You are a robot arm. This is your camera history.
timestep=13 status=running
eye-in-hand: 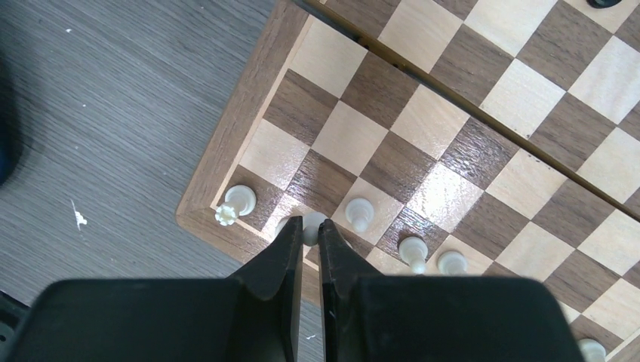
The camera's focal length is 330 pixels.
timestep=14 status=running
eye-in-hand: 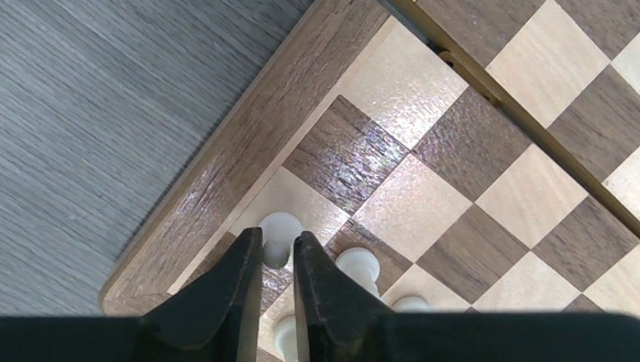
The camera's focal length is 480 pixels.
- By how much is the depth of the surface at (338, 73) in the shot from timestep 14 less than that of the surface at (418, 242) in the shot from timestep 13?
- 3.7 centimetres
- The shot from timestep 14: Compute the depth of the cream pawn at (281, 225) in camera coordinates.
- 15.6 centimetres
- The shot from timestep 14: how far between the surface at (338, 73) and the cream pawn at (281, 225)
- 5.2 centimetres
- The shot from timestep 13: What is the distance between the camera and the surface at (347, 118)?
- 17.1 centimetres
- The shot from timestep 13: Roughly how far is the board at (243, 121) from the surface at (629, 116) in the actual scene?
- 19.3 centimetres
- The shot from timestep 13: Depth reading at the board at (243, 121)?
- 17.7 centimetres
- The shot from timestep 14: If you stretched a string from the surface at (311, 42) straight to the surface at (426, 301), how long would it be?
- 10.3 centimetres
